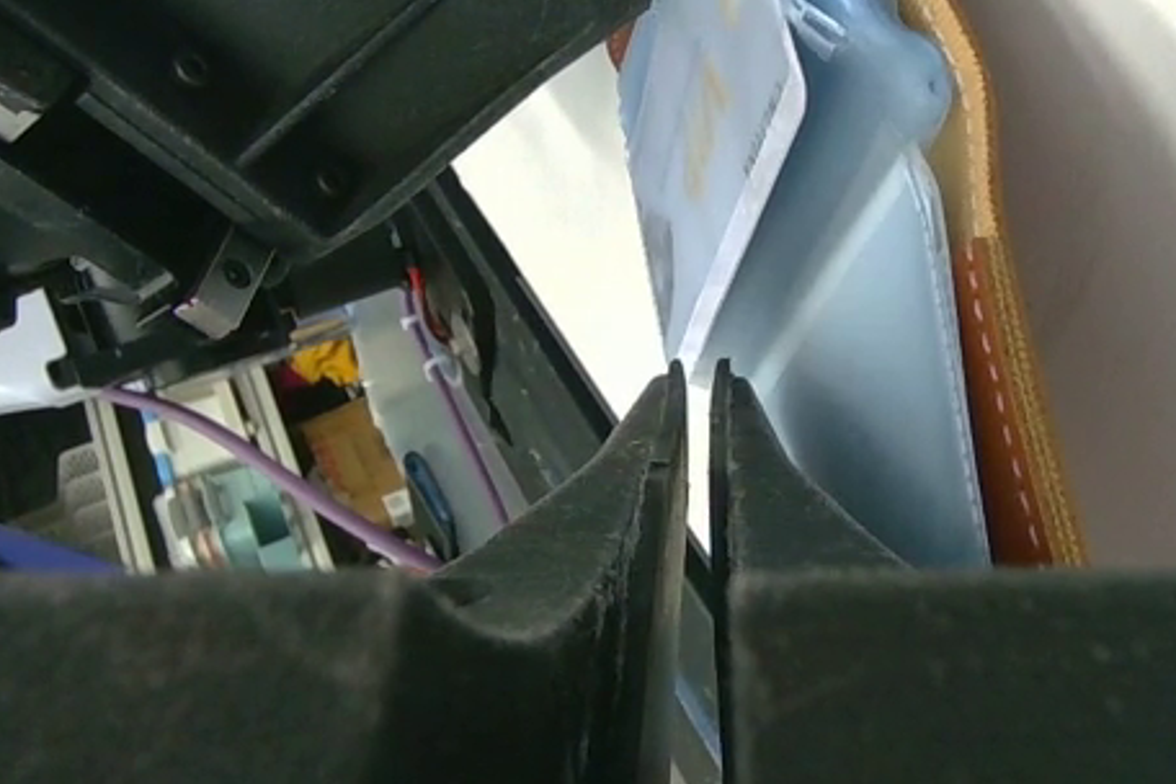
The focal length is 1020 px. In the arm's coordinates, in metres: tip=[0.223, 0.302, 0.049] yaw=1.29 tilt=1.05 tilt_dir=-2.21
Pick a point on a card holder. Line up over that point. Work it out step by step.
Card holder: at (834, 315)
Going straight down, the gripper lands at: (892, 320)
Gap right in the picture ≈ 0.022 m (measured parallel to the ground, though from here the point appears left of the landing spot)
Gap up in the picture ≈ 0.025 m
Picture right, in the arm's axes = (cos(yaw), sin(yaw)) = (cos(1.29), sin(1.29)) = (0.277, 0.961)
Picture up, in the arm's axes = (-sin(yaw), cos(yaw)) = (-0.961, 0.277)
Move = gap right × picture right + gap up × picture up = 0.022 × (0.277, 0.961) + 0.025 × (-0.961, 0.277) = (-0.018, 0.028) m
New position = tip + move = (0.223, 0.302) + (-0.018, 0.028) = (0.205, 0.330) m
Length of the move = √((-0.018)² + 0.028²) = 0.033 m
Lined up before the move (within 0.02 m)? 0.033 ≥ 0.02, so no
